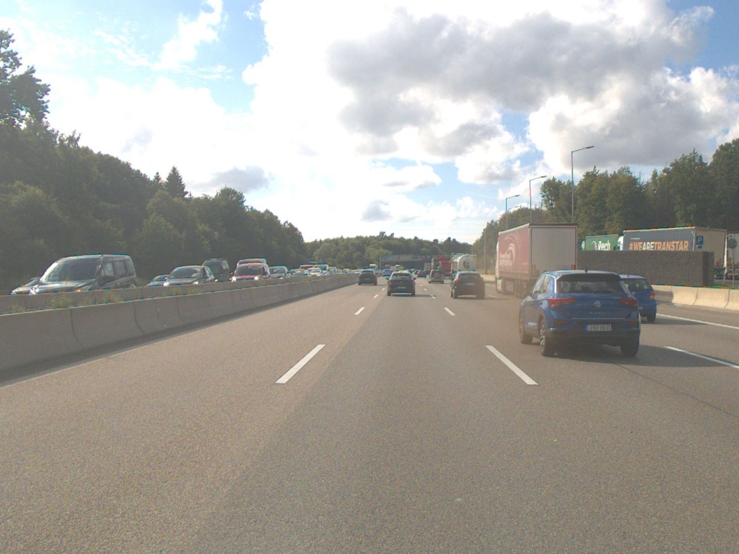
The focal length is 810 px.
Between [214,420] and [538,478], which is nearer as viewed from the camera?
[538,478]

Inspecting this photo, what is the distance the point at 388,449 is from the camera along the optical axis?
23.4 feet

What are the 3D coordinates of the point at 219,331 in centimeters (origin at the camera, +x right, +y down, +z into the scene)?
(-378, 132, 2076)

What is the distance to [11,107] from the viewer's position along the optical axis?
70004 millimetres

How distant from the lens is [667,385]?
10824mm

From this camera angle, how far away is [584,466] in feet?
20.9

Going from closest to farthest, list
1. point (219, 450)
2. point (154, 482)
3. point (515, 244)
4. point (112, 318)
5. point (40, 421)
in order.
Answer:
point (154, 482)
point (219, 450)
point (40, 421)
point (112, 318)
point (515, 244)

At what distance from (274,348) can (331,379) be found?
500 cm

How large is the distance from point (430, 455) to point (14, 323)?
889cm

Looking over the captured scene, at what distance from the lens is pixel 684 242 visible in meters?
61.0

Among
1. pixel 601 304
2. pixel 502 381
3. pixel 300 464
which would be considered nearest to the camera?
pixel 300 464

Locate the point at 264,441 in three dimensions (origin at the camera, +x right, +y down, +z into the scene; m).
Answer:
(-0.94, 1.42, 7.41)

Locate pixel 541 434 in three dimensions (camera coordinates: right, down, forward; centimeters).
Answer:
(164, 144, 767)

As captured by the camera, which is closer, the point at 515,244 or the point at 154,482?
the point at 154,482

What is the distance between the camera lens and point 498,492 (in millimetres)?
5562

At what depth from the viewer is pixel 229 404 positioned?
952 centimetres

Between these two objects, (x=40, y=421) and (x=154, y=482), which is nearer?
(x=154, y=482)

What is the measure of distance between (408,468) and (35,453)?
3.23 m

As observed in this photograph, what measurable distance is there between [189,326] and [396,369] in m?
11.0

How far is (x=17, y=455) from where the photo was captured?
22.8 feet

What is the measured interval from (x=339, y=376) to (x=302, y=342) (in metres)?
5.70

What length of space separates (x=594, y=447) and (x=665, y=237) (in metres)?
61.1

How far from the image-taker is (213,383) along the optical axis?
1139 centimetres
